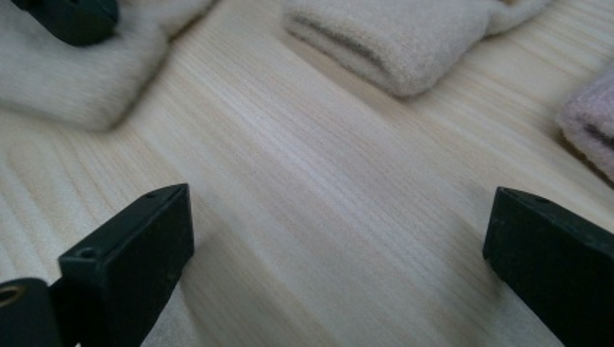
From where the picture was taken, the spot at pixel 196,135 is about 12 centimeters away.
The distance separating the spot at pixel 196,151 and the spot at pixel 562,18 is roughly 18 centimeters.
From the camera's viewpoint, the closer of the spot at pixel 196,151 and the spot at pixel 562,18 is the spot at pixel 196,151.
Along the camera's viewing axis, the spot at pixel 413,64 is 11 centimeters out.
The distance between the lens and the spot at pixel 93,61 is 12 centimeters.
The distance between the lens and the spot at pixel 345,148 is 12 centimeters.
